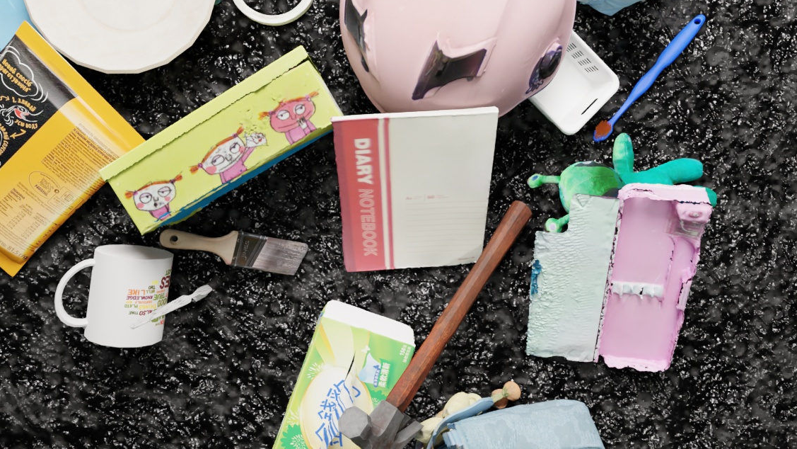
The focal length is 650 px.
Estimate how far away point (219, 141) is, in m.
0.605
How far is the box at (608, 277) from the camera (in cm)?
67.1
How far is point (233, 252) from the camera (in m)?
0.675
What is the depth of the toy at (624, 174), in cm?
70.1
